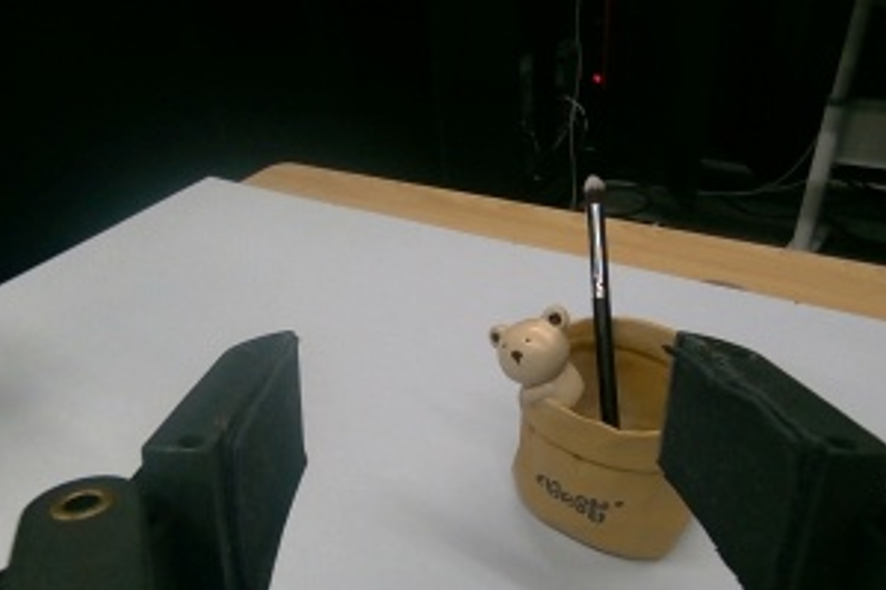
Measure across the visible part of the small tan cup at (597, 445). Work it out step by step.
Actual size ≈ 9.7 cm
Edge pixels: (585, 320), (607, 549)
Size in the image = √((607 - 585)² + (549 - 320)²) = 230 px
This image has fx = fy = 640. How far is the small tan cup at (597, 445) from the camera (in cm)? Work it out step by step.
Distance = focal length × actual size / size in the image = 640 × 9.7 / 230 = 27.0 cm
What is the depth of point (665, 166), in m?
1.843
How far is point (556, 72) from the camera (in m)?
1.822
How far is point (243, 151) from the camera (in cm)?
121.7
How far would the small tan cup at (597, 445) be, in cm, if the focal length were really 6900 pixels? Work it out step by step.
Distance = focal length × actual size / size in the image = 6900 × 9.7 / 230 = 291.0 cm
